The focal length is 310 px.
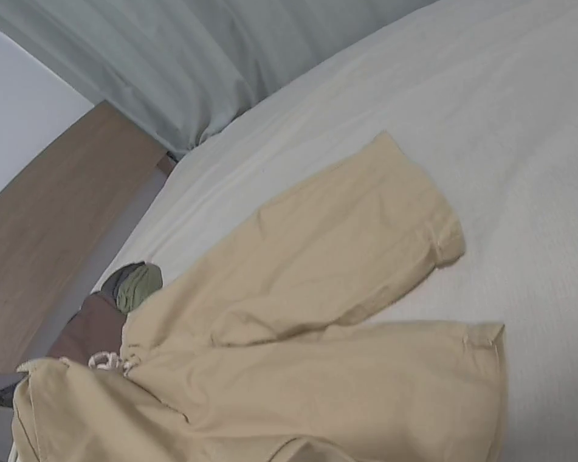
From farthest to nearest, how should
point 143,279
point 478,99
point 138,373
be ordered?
1. point 143,279
2. point 478,99
3. point 138,373

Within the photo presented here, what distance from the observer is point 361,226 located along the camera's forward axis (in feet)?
0.941

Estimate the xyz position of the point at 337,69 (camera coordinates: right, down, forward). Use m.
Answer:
(0.137, -0.444, 0.860)

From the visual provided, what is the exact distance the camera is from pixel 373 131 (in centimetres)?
44.6

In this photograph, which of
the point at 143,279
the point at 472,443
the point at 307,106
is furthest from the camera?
the point at 307,106

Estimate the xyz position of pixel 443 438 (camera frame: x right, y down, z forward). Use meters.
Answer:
(0.085, 0.100, 0.133)

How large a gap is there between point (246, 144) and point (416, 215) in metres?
0.669

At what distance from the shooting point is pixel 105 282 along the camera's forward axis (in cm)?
64.8

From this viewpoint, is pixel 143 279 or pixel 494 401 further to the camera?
pixel 143 279

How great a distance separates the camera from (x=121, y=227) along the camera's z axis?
1.181m

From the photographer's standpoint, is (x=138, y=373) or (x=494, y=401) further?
(x=138, y=373)

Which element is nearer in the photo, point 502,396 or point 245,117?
point 502,396

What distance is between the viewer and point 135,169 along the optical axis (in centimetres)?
130.6

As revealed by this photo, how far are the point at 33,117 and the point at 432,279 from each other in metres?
1.537

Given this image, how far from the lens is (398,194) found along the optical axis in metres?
0.291

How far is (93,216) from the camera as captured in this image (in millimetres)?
1082

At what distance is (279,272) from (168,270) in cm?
35.9

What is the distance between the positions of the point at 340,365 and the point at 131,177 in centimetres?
133.5

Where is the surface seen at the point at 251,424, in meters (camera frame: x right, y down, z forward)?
(-0.024, 0.135, 0.193)

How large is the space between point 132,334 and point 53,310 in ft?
2.429

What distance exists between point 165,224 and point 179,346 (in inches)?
22.92

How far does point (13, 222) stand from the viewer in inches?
33.17

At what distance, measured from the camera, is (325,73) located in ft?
3.017
